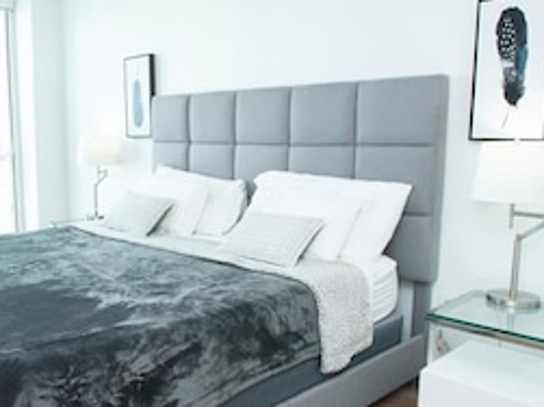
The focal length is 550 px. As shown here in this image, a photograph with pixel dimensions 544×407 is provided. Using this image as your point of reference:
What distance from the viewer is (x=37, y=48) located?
488 centimetres

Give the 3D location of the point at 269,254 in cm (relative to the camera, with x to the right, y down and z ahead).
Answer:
(-4, 24, 266)

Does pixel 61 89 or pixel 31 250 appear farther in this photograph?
pixel 61 89

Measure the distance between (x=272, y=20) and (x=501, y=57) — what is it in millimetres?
1373

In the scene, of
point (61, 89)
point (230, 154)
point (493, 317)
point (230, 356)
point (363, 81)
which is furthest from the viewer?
point (61, 89)

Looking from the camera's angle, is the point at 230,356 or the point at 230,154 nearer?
the point at 230,356

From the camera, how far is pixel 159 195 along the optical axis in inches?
141

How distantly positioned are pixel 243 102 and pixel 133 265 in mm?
1457

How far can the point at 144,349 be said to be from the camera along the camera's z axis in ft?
5.46

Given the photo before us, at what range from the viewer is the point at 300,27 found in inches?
135

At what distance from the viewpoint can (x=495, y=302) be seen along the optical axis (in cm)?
268

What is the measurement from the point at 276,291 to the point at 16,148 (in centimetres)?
407

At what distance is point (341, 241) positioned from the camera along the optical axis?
285 centimetres

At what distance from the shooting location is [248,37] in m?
3.67

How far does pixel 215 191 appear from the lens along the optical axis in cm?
354

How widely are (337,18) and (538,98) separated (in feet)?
3.74

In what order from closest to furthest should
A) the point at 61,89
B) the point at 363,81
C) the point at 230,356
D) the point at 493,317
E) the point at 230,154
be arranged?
the point at 230,356
the point at 493,317
the point at 363,81
the point at 230,154
the point at 61,89

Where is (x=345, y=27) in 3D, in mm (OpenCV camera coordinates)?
(368, -982, 3243)

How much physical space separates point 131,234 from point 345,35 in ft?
5.58

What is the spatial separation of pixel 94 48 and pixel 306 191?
2770 millimetres

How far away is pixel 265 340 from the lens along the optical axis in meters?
2.08

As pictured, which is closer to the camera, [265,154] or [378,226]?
[378,226]

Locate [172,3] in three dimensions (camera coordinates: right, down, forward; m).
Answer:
(-0.78, -1.49, 4.09)
